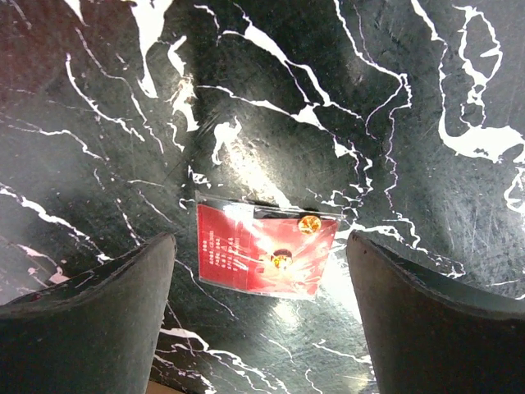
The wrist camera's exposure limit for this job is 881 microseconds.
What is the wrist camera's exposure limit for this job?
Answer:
The exposure limit is 881 microseconds.
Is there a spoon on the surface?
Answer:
No, there isn't one.
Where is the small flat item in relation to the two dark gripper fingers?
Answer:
It lies on the surface between the tips of the two fingers.
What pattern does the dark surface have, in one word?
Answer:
Marbled
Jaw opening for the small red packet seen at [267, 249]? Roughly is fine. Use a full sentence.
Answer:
For the small red packet seen at [267, 249], the width is 7cm.
